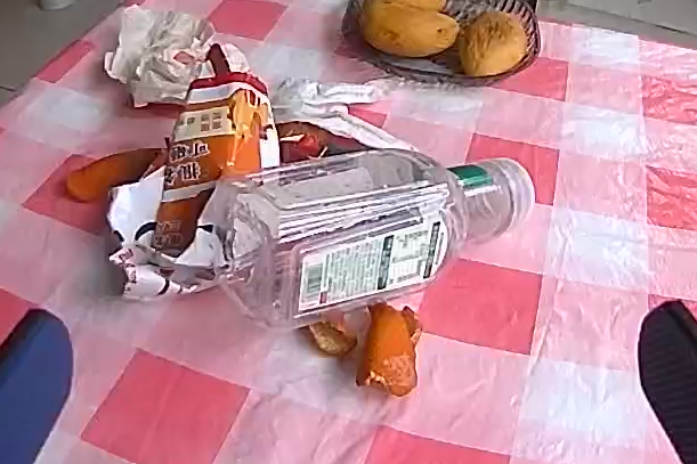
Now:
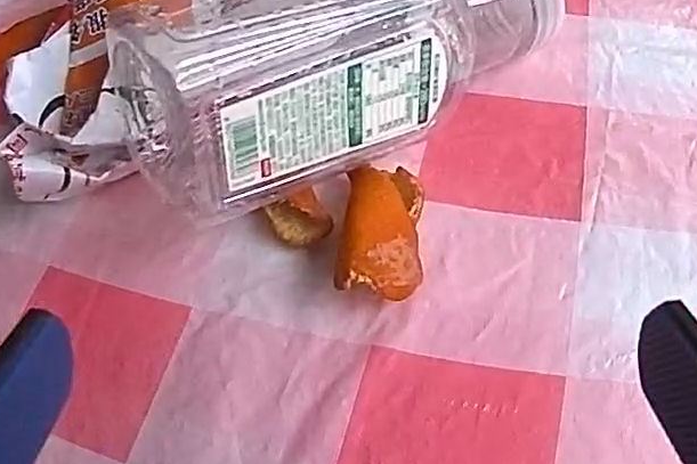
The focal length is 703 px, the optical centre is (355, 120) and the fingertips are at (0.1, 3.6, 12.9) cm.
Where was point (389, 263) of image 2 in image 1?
[397, 370]
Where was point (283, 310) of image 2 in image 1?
[318, 397]
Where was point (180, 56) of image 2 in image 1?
[282, 220]
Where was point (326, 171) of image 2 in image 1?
[357, 305]
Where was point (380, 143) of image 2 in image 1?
[396, 289]
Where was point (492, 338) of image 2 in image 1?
[462, 426]
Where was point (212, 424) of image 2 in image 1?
out of view
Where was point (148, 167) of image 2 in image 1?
[232, 287]
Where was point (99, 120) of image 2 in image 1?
[196, 248]
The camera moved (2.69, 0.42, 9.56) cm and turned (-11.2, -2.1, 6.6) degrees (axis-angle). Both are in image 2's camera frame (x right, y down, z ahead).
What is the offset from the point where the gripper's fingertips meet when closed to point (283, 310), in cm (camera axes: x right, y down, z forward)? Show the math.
Match in image 1: (318, 397)
Lens distortion: large, but it has little effect on this depth
Without the rotation = (318, 397) rotated by (11.2, 2.1, -6.6) degrees = (368, 249)
Shift in x = 368 - 283 = 85 px
Pixels from centre = 368 - 355 = 13 px
Depth = (focal length * move right - pixels from centre * move ahead) / shift = (703 * 2.69 - 13 * 9.56) / 85 = (1891.07 - 124.28) / 85 = 1766.79 / 85 = 20.8 cm
Right of the camera: about -2.2 cm
Down from the camera: about 5.8 cm
Offset = (right, down, depth) - fingertips = (-2.2, 5.8, 20.8) - (0.1, 3.6, 12.9) = (-2.3, 2.2, 7.9) cm
Between the fingers? no
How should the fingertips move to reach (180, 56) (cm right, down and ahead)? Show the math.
Match in image 1: (282, 220)
Lens distortion: small
Without the rotation = (282, 220) rotated by (11.2, 2.1, -6.6) degrees = (312, 88)
Shift in x = 312 - 180 = 132 px
Pixels from centre = 312 - 355 = -43 px
Depth = (focal length * move right - pixels from centre * move ahead) / shift = (703 * 2.69 - (-43) * 9.56) / 132 = (1891.07 - (-411.08)) / 132 = 2302.15 / 132 = 17.4 cm
Right of the camera = (x - centre x) * depth / focal length = (180 - 355) * 17.4 / 703 = -4.3 cm
Down from the camera = (y - centre y) * depth / focal length = (56 - 120) * 17.4 / 703 = -1.6 cm
Offset = (right, down, depth) - fingertips = (-4.3, -1.6, 17.4) - (0.1, 3.6, 12.9) = (-4.4, -5.2, 4.5) cm
Between the fingers? no
